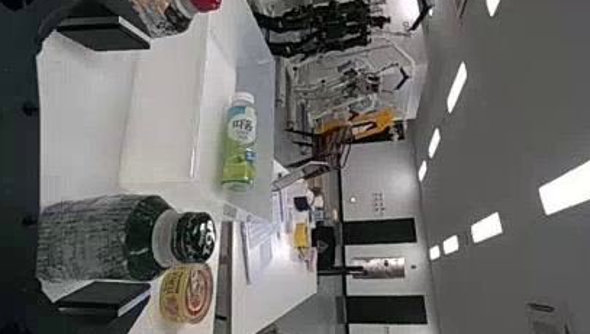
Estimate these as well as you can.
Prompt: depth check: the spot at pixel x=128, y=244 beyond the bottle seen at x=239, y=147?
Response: no

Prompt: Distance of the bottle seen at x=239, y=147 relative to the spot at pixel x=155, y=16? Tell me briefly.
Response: roughly 25.7 cm

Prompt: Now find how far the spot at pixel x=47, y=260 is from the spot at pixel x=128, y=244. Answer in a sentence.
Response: They're about 5.9 cm apart.

